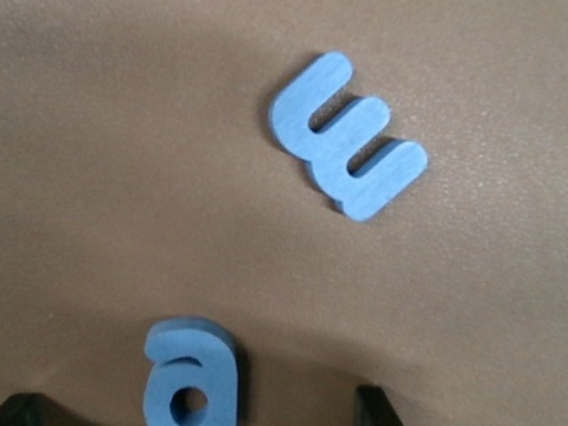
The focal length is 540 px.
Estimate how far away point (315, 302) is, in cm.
13.9
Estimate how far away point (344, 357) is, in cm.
14.2
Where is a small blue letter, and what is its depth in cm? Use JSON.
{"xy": [191, 351], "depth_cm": 13.3}
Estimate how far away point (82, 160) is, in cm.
13.1
